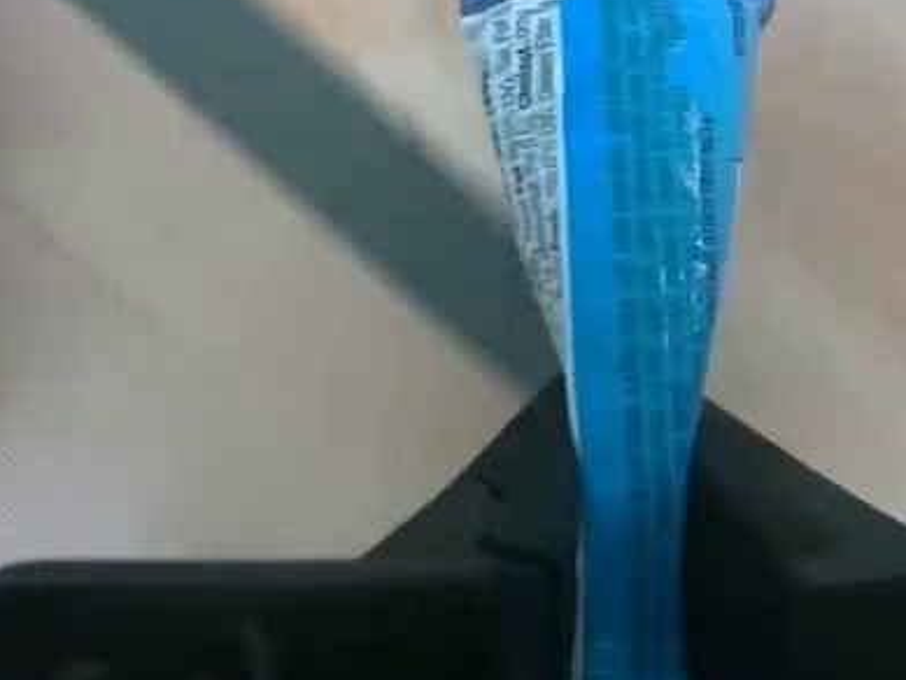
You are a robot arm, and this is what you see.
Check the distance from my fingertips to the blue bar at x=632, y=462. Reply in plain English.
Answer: The gap is 3.0 centimeters.
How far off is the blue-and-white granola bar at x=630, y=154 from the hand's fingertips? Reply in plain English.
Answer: 4.0 centimeters in a straight line.
